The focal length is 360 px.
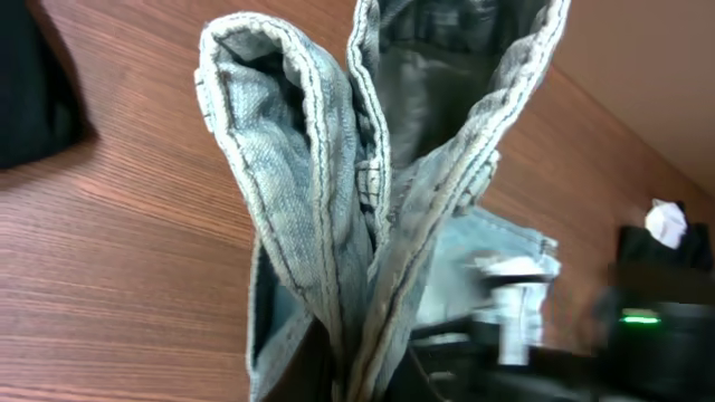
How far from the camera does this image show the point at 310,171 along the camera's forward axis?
8.2cm

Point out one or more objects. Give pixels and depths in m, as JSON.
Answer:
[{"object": "bunched denim folds", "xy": [334, 223], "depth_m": 0.082}]

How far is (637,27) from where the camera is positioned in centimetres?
44.3

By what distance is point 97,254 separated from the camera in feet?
0.809

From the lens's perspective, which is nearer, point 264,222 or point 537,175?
point 264,222

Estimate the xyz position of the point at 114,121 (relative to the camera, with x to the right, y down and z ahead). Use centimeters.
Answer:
(-17.5, -5.8, 25.8)

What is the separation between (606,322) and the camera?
0.705 feet

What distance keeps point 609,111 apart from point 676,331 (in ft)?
1.761

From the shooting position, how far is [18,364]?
22.3cm

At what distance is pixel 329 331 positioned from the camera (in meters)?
0.077

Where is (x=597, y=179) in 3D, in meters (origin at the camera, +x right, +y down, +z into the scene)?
(0.378, -0.036, 0.570)

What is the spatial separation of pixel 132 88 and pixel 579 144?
58.0 cm

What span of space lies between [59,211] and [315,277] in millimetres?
248

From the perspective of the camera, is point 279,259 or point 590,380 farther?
point 590,380

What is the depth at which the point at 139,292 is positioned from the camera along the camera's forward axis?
25.7 centimetres

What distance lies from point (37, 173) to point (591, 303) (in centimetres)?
65.4

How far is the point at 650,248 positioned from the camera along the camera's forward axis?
0.595m

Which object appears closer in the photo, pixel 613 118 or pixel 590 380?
pixel 590 380
